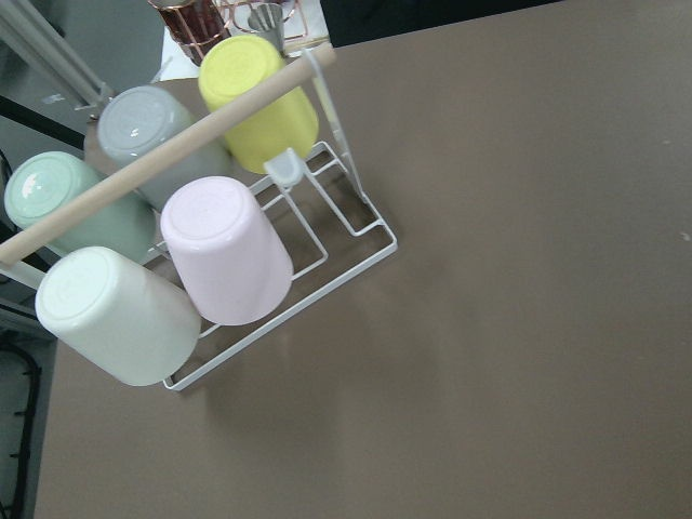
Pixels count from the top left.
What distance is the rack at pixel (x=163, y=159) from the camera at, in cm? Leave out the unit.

28.4

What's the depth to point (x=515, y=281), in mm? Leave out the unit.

394

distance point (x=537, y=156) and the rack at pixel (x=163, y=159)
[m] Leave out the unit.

0.306

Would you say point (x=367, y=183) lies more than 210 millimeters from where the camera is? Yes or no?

yes

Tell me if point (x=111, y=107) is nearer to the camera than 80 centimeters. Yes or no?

yes

